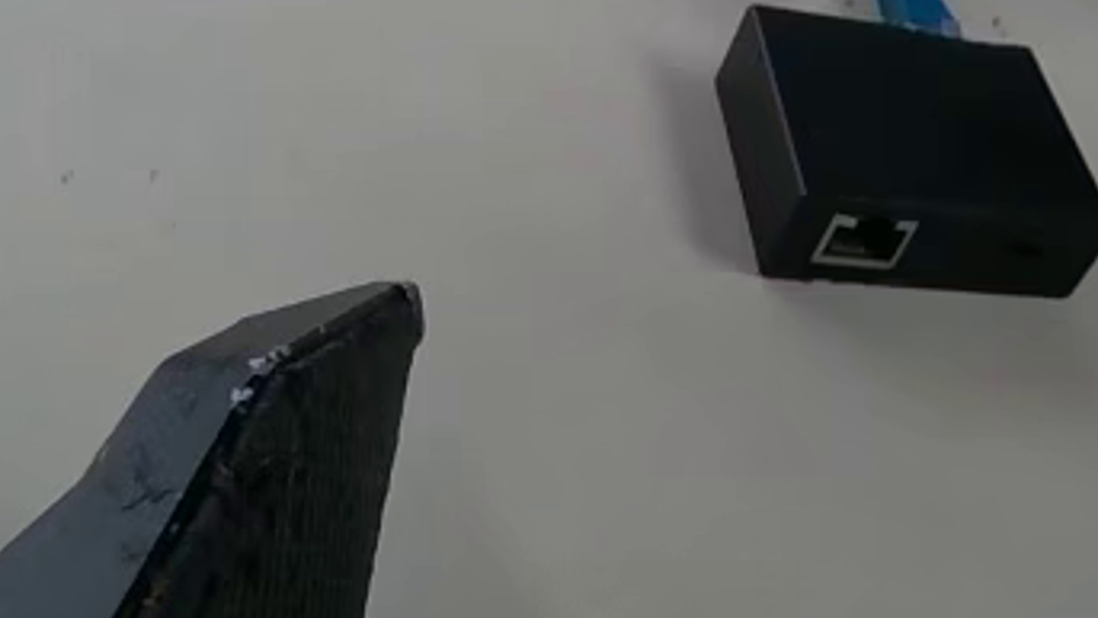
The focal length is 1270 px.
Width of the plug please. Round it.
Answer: About 2 inches.
